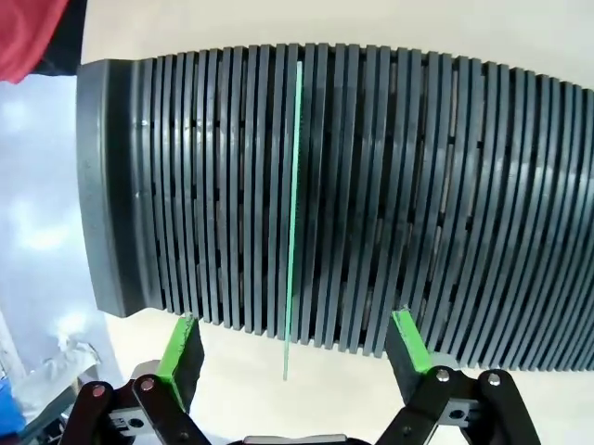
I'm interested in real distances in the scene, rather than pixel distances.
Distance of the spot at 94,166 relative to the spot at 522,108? My estimate is 24.6 cm.
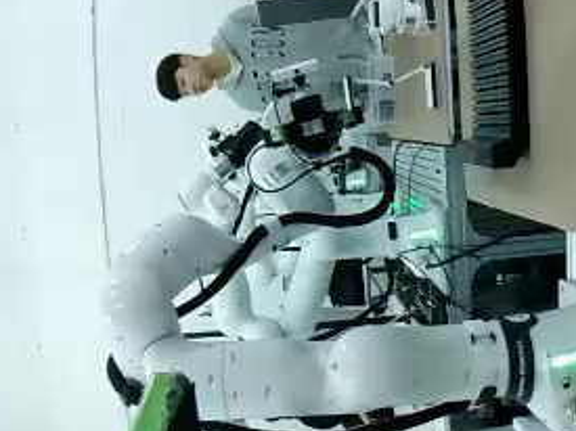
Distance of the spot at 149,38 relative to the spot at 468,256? My estimate is 403.2 cm.
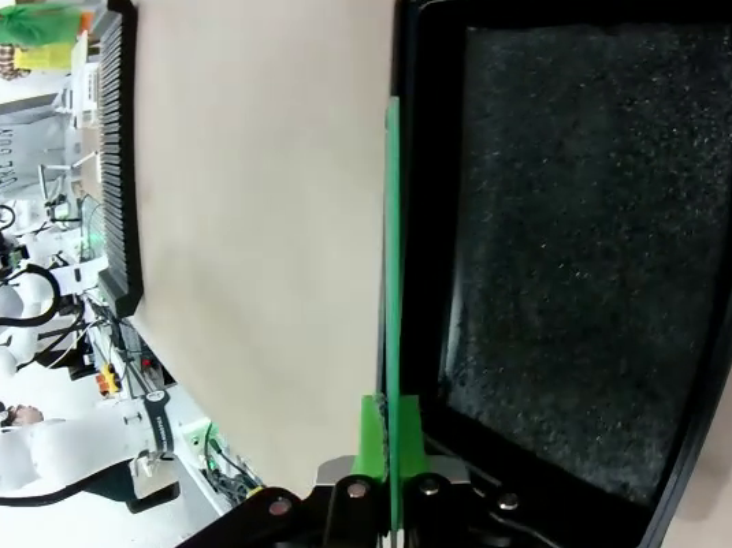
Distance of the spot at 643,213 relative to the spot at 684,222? My estimate is 1.4 cm.
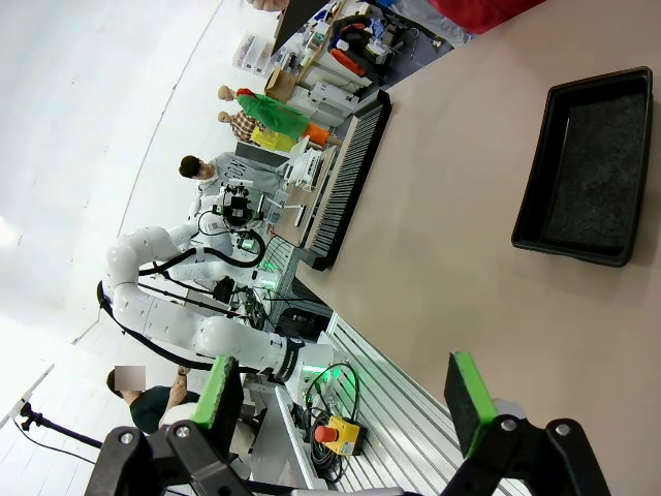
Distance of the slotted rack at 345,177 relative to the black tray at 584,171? My estimate is 72.1 cm.
